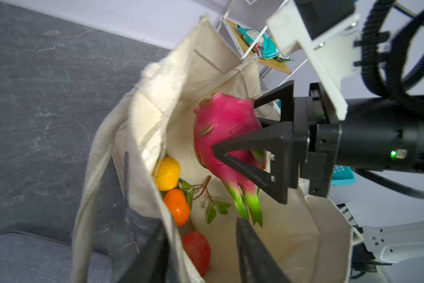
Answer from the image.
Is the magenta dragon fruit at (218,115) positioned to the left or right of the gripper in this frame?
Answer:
right
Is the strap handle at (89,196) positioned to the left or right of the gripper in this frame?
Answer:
left
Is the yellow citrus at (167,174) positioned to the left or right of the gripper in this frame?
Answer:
left
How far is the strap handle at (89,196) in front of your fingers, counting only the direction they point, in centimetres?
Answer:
approximately 1.1 cm
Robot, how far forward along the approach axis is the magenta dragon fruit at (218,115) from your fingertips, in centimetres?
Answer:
approximately 10.2 cm
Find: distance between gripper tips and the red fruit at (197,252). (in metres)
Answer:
approximately 0.216 m
